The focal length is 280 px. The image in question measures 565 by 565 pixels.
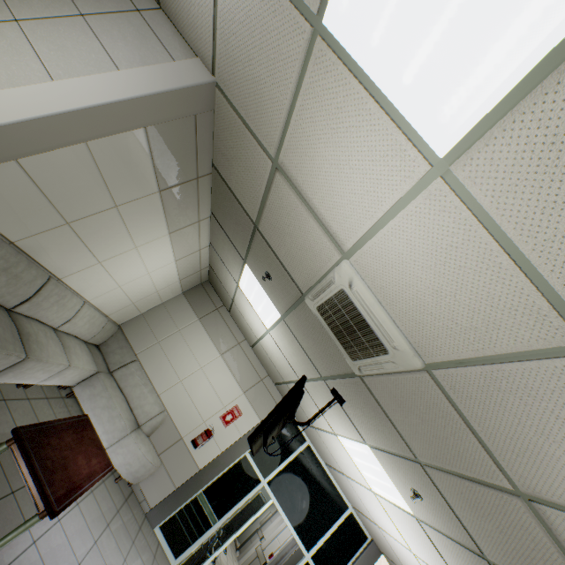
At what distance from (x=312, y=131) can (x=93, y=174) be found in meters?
2.12

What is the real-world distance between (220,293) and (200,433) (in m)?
2.99

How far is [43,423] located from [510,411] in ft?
12.8

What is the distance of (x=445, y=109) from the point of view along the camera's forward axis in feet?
3.94

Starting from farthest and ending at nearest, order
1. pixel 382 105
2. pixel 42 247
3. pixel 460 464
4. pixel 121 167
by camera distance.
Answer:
pixel 42 247
pixel 121 167
pixel 460 464
pixel 382 105

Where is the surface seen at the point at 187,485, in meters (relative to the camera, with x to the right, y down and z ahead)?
(-1.86, 3.98, 5.53)

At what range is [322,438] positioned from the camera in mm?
5395

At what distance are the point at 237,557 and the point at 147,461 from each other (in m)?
9.06

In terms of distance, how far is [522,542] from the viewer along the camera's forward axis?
213 centimetres

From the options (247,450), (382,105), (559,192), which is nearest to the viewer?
(559,192)

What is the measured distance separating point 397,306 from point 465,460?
4.53 feet

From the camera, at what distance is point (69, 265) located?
355 cm

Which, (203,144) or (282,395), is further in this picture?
(282,395)

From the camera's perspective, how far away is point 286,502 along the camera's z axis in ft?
19.3

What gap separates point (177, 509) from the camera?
17.7 ft

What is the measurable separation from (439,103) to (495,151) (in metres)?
0.31

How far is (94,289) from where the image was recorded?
14.3 ft

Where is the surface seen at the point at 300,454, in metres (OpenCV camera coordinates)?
(0.40, 3.82, 6.28)

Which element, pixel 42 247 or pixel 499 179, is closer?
pixel 499 179

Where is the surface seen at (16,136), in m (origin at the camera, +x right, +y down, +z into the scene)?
(-1.88, -1.03, 2.00)

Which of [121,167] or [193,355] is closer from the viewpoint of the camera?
[121,167]

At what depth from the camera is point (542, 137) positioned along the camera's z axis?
100cm

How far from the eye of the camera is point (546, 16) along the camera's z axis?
0.87 meters
